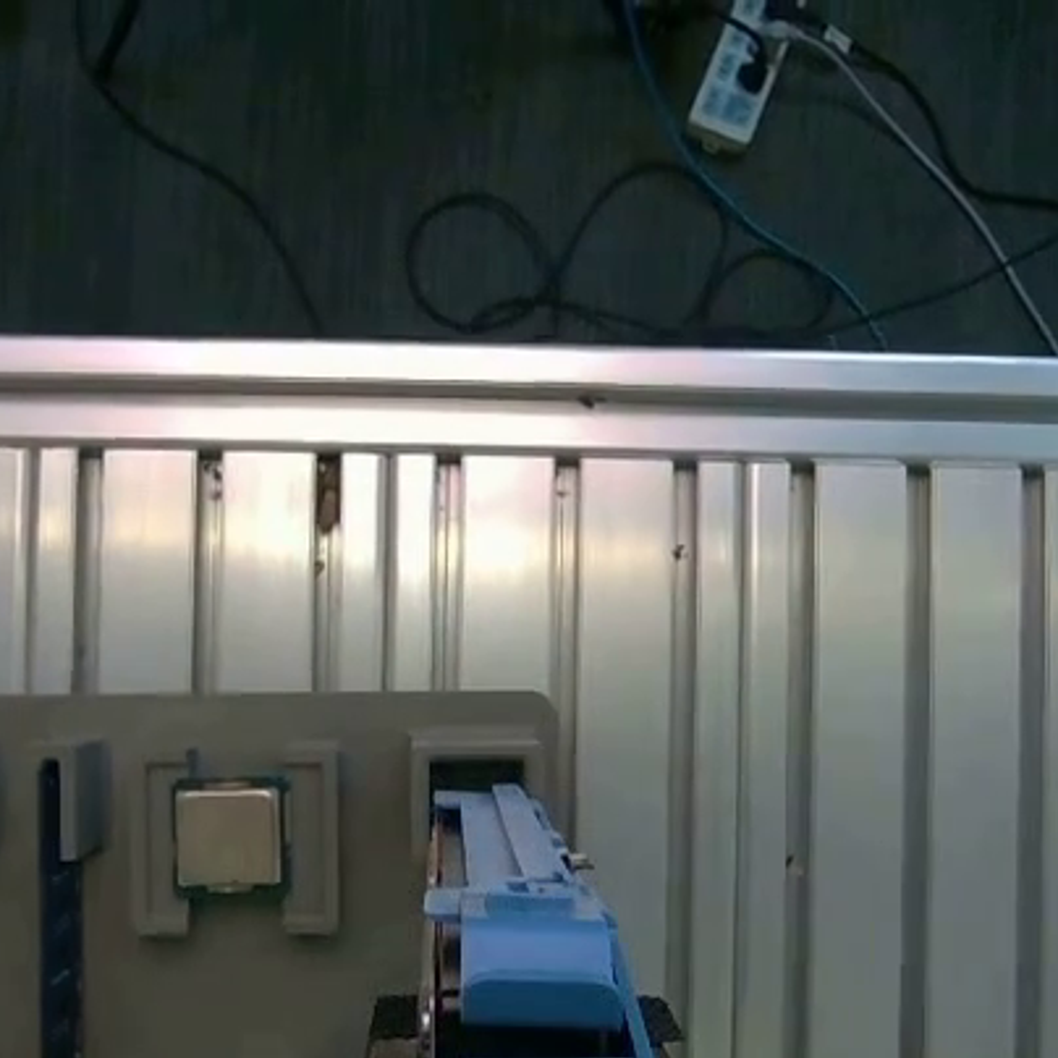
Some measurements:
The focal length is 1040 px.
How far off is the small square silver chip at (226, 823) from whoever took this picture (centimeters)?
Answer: About 32.3 cm.
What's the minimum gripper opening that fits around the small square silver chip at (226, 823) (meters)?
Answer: About 0.033 m.
